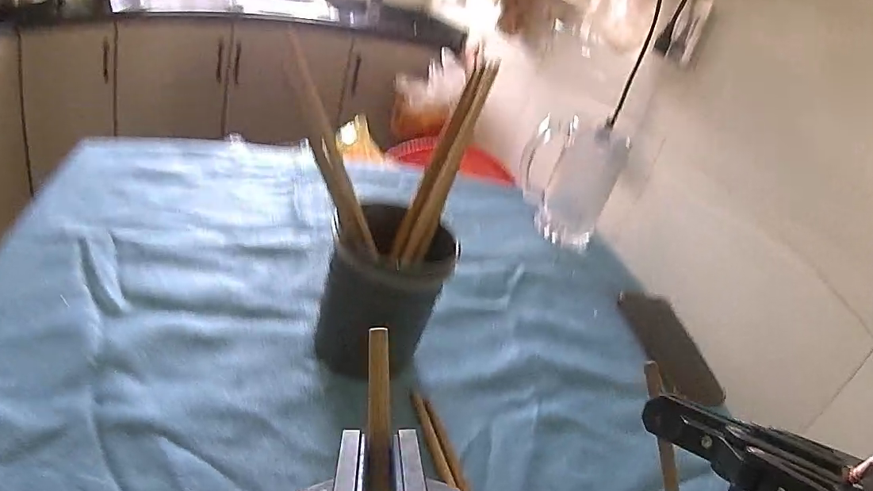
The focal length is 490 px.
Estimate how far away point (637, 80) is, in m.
0.67
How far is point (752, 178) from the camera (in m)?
0.48
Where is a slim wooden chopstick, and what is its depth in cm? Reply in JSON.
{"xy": [328, 156], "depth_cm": 28.6}
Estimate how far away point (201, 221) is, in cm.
43.8
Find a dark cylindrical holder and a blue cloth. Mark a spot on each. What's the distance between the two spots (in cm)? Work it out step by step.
Dark cylindrical holder: pixel (364, 293), depth ~ 29.1 cm
Blue cloth: pixel (126, 400), depth ~ 27.5 cm
Gap in the image plane ~ 16.4 cm
Depth gap = 29.1 - 27.5 = 1.6 cm
Distance = sqrt(gap in the image plane**2 + depth gap**2) = sqrt(16.4**2 + 1.6**2) = 16.5 cm
